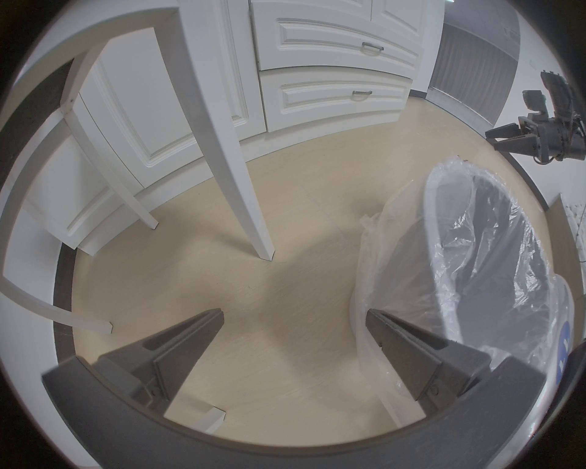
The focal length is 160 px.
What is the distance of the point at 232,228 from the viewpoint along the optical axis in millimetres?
365

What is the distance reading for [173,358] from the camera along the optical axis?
0.148 ft

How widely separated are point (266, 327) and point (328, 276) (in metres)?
0.15

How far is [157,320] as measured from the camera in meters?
0.25

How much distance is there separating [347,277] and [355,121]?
2.140 ft

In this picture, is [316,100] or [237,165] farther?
[316,100]

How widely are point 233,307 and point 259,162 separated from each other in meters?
0.43

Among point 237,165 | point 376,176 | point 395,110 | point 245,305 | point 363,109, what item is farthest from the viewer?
point 395,110

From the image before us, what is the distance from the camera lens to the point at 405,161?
0.48 m

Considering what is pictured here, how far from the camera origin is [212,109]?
3.25 inches

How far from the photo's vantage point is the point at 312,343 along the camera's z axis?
24.0 centimetres

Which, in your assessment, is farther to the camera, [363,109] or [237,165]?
[363,109]

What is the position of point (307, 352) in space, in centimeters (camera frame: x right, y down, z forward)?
(2.6, 20.0, 23.2)

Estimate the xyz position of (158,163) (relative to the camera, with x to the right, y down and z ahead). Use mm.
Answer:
(-354, -190, 318)

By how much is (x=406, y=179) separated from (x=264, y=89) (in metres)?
0.50

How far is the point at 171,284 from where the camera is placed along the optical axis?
0.30 metres

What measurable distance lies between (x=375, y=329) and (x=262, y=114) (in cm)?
51.5

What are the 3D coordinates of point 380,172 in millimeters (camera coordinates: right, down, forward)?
(280, -199, 446)

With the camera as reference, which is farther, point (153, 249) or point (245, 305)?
point (153, 249)

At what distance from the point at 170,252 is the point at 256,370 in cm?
33.3

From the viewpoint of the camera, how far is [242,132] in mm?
391

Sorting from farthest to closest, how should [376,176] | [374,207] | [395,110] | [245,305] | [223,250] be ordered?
[395,110] > [376,176] > [374,207] > [223,250] > [245,305]

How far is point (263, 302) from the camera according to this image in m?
0.28
